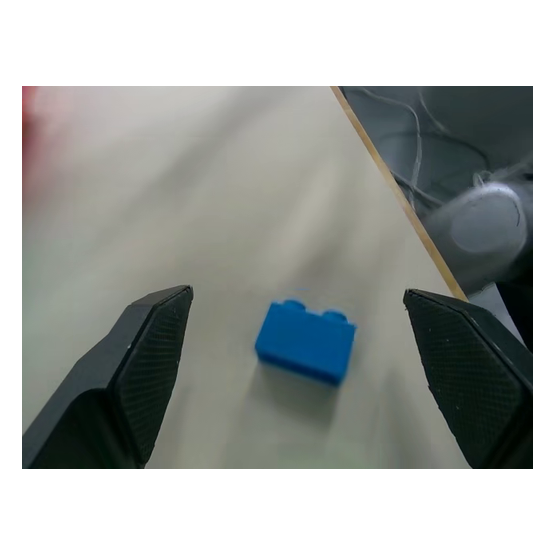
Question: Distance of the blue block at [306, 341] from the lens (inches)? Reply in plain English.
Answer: Maybe 4.4 in.

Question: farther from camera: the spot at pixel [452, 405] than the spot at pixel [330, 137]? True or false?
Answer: False

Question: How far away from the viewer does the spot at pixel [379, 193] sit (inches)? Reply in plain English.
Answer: Roughly 6.5 in.

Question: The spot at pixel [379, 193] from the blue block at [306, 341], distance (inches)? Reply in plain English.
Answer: Just about 3.7 in.

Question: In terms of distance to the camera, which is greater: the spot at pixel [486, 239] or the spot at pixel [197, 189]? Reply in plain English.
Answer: I'd go with the spot at pixel [486, 239].

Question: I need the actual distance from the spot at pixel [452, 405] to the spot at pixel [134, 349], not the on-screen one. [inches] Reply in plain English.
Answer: roughly 3.0 in

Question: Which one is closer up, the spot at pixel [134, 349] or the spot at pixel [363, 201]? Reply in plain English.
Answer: The spot at pixel [134, 349] sits closer.

